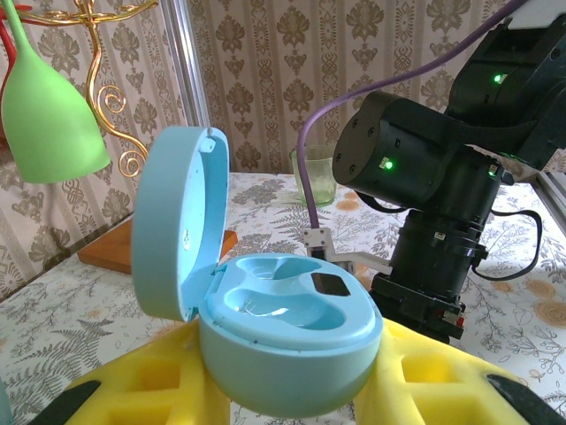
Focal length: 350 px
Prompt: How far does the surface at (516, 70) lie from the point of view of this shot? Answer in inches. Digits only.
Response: 8.6

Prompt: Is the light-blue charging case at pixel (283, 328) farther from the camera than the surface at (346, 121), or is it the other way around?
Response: surface at (346, 121)

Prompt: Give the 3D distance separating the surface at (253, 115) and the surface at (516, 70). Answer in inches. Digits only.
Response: 24.9

